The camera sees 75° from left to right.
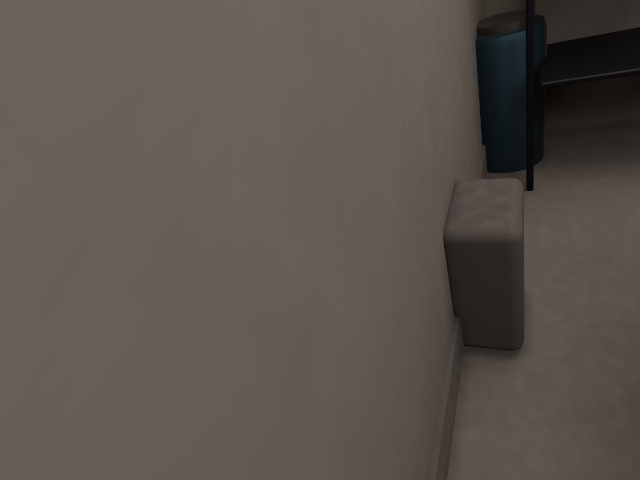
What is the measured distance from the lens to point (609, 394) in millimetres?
1301

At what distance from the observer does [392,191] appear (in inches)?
31.97

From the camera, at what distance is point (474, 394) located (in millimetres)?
1424

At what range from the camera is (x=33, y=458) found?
22.1cm

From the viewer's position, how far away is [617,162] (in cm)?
224.7

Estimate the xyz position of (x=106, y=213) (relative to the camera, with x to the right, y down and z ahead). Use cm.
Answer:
(-13.3, -1.6, 25.9)

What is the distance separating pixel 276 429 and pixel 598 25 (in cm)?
276.1

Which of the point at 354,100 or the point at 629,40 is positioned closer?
the point at 354,100

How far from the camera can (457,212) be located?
135.1 cm

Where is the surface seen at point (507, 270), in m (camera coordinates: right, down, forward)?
(0.576, 0.094, 1.280)

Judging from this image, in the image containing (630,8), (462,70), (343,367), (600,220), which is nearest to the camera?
(343,367)

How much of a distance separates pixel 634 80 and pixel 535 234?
1.220 m

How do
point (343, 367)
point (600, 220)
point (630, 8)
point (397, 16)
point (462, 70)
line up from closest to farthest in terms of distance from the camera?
point (343, 367) < point (397, 16) < point (462, 70) < point (600, 220) < point (630, 8)

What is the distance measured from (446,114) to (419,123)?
1.326ft

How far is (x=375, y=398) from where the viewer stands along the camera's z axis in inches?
28.26

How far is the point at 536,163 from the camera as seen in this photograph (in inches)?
96.51

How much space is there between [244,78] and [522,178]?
234.4cm

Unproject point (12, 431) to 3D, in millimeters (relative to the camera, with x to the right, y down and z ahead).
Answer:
(-156, 97, 212)

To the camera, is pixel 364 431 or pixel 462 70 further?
pixel 462 70

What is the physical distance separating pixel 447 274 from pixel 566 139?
1797 millimetres

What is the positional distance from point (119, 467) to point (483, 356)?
1.486 meters

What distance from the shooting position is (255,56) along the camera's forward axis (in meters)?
0.403

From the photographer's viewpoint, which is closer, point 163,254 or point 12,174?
point 12,174
